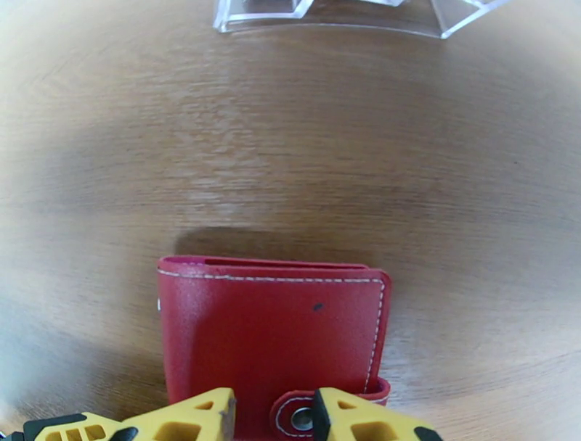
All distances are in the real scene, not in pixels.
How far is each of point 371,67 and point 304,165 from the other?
46 mm

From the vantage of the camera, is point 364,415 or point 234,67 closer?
point 364,415

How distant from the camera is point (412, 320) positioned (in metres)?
0.104

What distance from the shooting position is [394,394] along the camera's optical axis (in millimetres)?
107

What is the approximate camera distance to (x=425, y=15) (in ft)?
0.293

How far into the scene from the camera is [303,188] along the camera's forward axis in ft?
0.334

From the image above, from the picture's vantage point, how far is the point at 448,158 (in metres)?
0.097

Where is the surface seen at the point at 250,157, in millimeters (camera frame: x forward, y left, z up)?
(102, 12, 28)

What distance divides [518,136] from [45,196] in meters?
0.216

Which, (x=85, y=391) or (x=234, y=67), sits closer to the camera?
(x=234, y=67)

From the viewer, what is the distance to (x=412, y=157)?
98 mm

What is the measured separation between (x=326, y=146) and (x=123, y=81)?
0.090m

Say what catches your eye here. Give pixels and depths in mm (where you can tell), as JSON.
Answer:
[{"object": "clear stand", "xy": [327, 17]}, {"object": "brown counter", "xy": [435, 182], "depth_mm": 98}]

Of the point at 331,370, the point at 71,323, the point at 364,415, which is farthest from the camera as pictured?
the point at 71,323

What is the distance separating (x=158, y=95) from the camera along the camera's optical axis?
102 millimetres

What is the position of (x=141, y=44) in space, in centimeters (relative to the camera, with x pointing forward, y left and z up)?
(10.0, 6.3, 8.5)

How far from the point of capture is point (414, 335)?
0.341 ft

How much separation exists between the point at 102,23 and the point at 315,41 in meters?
0.110
